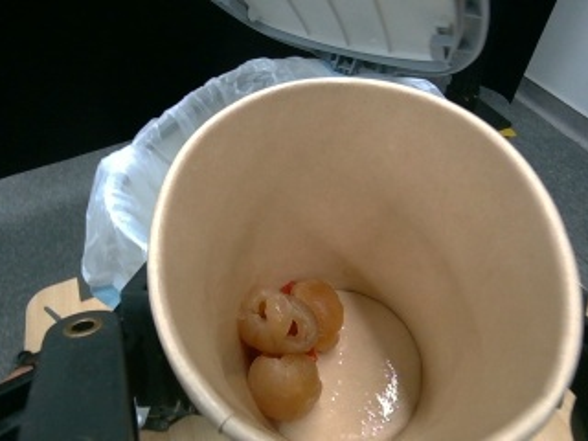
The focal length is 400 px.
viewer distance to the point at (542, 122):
1551mm.
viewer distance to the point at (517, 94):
1669mm.
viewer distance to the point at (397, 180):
116mm.
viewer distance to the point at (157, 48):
1132mm.
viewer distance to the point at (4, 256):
1367mm.
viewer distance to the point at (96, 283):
312mm.
